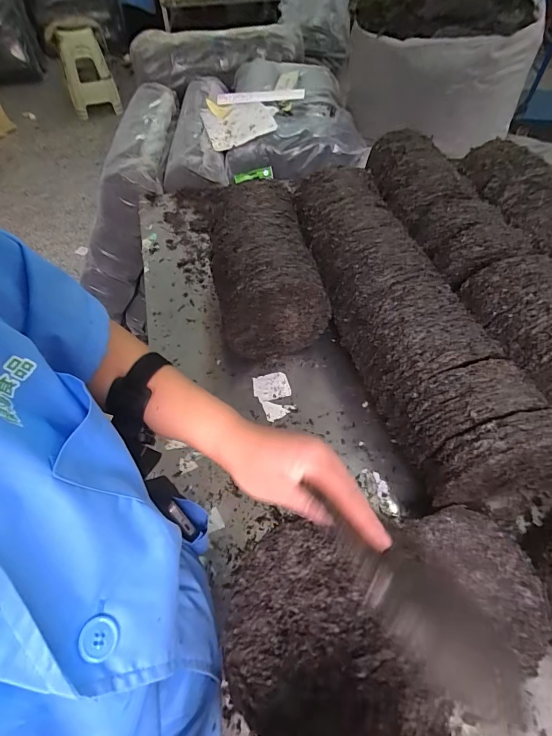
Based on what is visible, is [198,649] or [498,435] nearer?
[198,649]

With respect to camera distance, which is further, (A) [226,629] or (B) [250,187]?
(B) [250,187]

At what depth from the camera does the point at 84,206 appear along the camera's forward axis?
2250 millimetres

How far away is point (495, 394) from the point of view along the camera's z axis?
51.7 centimetres

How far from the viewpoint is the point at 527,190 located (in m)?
0.840

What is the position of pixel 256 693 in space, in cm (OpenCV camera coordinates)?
(-1.6, 27.1, 32.0)

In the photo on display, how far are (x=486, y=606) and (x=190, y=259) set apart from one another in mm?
904

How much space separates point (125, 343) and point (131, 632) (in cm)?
22.4

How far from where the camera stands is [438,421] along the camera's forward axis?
0.537 metres

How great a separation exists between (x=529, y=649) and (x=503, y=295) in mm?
513

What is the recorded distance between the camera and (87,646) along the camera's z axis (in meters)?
0.196

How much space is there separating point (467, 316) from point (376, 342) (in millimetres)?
147

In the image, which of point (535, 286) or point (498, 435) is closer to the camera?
point (498, 435)

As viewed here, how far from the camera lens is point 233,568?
0.567 metres

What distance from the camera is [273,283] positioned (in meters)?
0.642

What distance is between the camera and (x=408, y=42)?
1.067m

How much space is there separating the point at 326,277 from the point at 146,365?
0.490 metres

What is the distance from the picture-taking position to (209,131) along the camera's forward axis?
46.80 inches

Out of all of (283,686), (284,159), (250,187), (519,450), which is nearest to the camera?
(283,686)

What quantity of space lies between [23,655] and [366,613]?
288mm

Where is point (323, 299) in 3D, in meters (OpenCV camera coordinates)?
(0.086, -0.125, 0.697)

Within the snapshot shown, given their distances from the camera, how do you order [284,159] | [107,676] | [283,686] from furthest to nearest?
[284,159], [283,686], [107,676]

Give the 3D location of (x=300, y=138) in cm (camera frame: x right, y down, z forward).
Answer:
(7.6, -70.6, 118.5)
